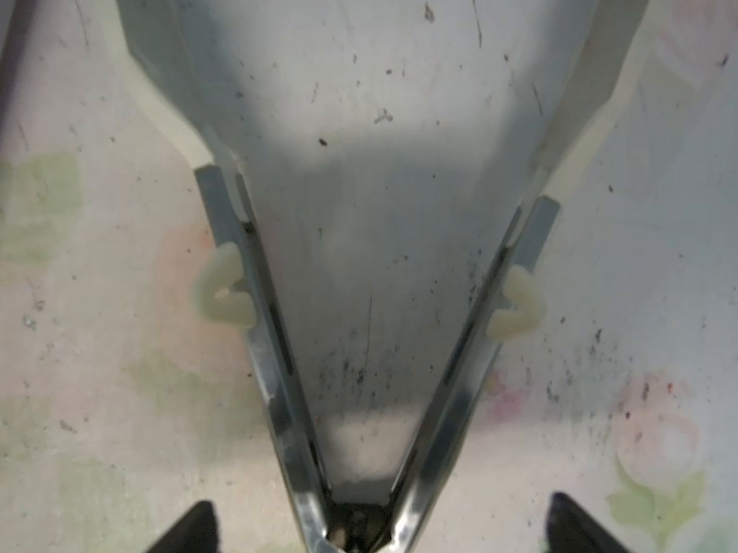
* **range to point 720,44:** 12.6 centimeters
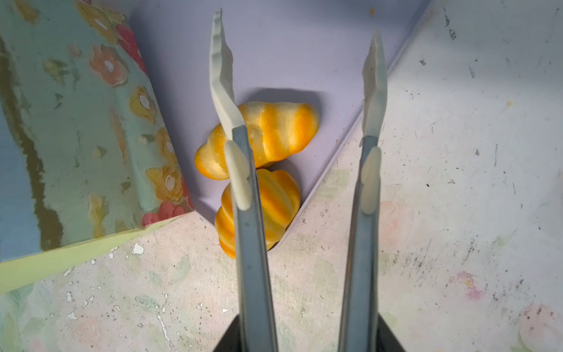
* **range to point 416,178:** 23.7 centimeters
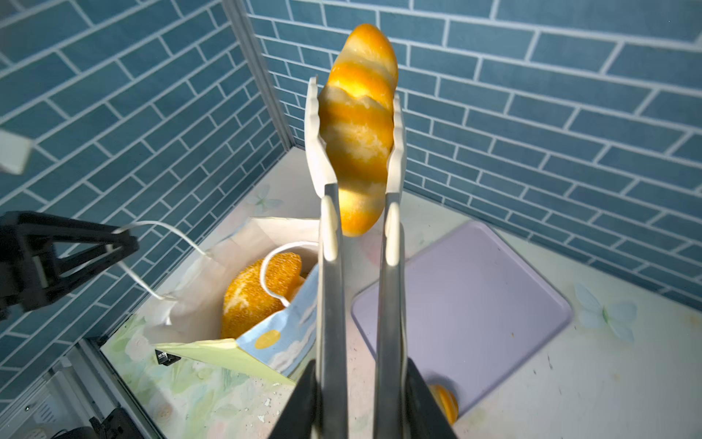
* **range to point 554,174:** 45.1 centimeters
